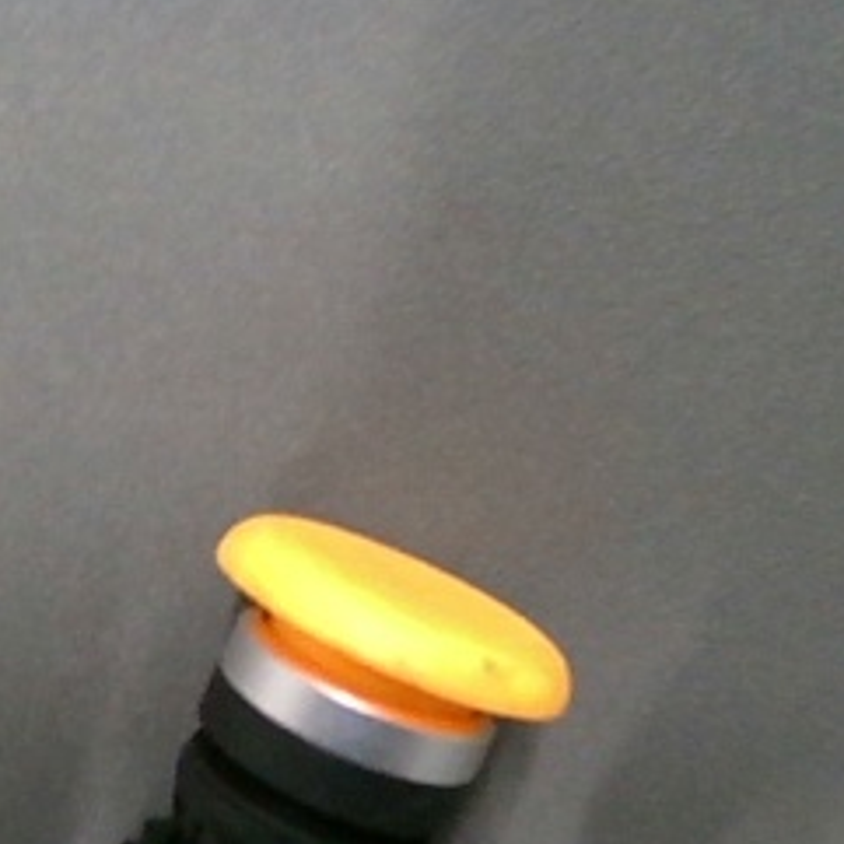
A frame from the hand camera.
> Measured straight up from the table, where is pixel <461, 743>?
Its height is 29mm.
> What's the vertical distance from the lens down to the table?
It's 156mm up.
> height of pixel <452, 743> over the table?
Its height is 30mm.
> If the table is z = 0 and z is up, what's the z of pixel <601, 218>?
It's 0mm up.
